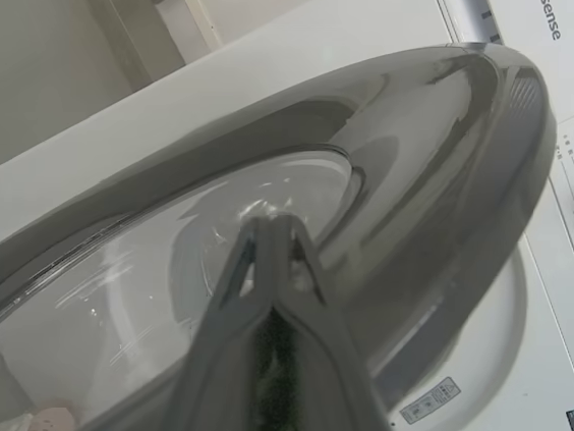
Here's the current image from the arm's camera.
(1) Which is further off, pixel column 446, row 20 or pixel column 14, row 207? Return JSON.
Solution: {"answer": "pixel column 14, row 207"}
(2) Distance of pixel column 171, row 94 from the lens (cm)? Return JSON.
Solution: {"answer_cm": 46.2}
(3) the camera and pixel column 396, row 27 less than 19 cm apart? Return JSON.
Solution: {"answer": false}
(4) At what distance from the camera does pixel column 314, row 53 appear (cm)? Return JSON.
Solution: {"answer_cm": 42.8}
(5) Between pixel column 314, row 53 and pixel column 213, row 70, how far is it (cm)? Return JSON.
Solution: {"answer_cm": 9.5}
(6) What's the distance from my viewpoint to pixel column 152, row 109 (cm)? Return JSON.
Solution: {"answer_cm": 47.1}
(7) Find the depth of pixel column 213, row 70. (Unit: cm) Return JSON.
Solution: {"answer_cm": 44.7}
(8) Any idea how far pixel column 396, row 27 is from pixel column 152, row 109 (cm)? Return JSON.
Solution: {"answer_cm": 23.8}
